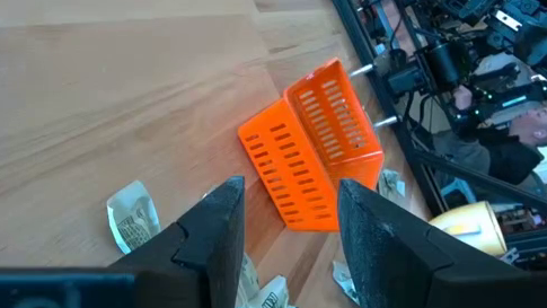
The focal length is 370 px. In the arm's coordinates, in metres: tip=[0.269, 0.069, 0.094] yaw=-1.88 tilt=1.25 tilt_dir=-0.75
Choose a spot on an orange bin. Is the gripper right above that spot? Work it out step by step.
Orange bin: pixel (329, 130)
Going straight down, the gripper lands at: (98, 269)
Error right in the picture ≈ 0.192 m
Error up in the picture ≈ 0.191 m
Picture right, in the arm's axes = (cos(yaw), sin(yaw)) = (cos(-1.88), sin(-1.88)) = (-0.304, -0.953)
Picture up, in the arm's axes = (-sin(yaw), cos(yaw)) = (0.953, -0.304)
Move = error right × picture right + error up × picture up = 0.192 × (-0.304, -0.953) + 0.191 × (0.953, -0.304) = (0.124, -0.241) m
Target = tip + move = (0.269, 0.069) + (0.124, -0.241) = (0.393, -0.172) m
Length of the move = √(0.124² + (-0.241)²) = 0.271 m
Lined up (within 0.02 m)? 0.271 ≥ 0.02, so no
